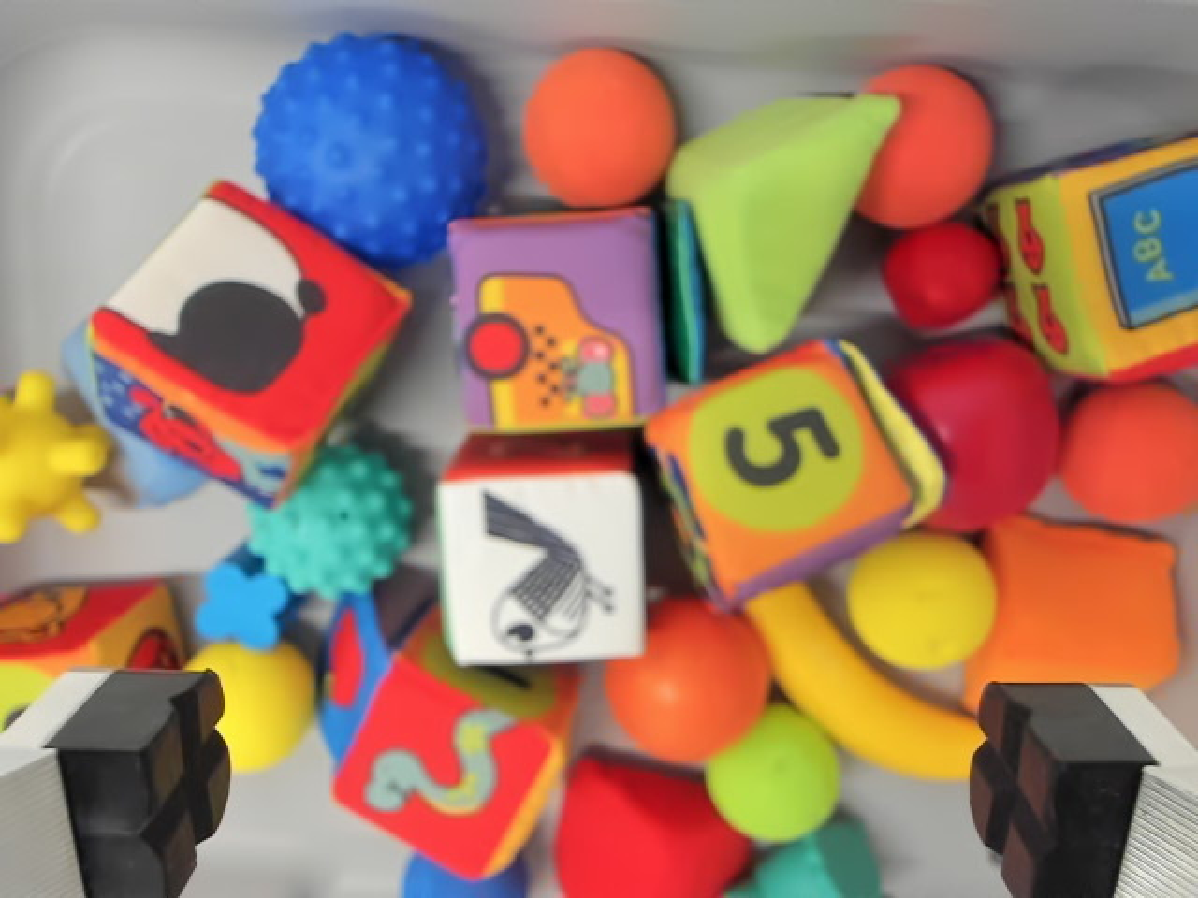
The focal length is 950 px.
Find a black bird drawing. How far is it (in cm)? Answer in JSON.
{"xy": [541, 565], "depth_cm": 37.5}
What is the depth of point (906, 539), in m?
0.412
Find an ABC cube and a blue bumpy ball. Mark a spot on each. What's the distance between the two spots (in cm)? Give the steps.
ABC cube: at (1109, 253), depth ≈ 35.5 cm
Blue bumpy ball: at (375, 143), depth ≈ 33.4 cm
Gap in the image plane ≈ 27.0 cm
Depth gap = 35.5 − 33.4 = 2.1 cm
Straight-line distance = √(gap in the image plane² + depth gap²) = √(27.0² + 2.1²) = 27.1 cm
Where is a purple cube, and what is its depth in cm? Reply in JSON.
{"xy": [556, 318], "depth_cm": 34.9}
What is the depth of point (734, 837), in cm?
45.4
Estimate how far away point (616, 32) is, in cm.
36.3
